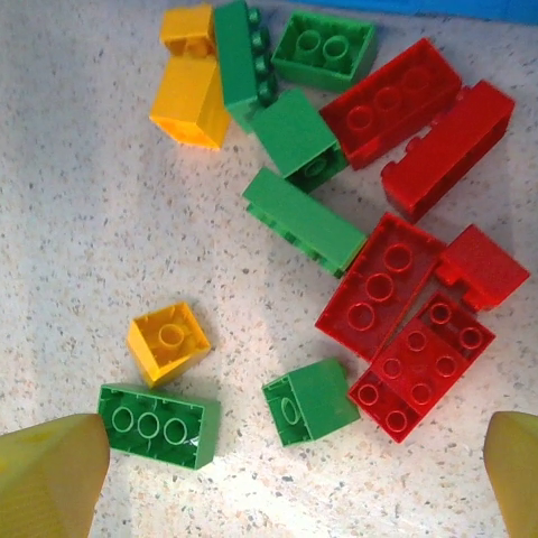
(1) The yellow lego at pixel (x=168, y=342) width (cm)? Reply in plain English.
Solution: Maybe 3.6 cm.
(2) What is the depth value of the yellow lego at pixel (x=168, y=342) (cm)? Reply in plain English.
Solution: 22.9 cm, roughly.
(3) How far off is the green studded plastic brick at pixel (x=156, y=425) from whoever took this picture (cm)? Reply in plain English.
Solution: Looks like 23.3 cm.
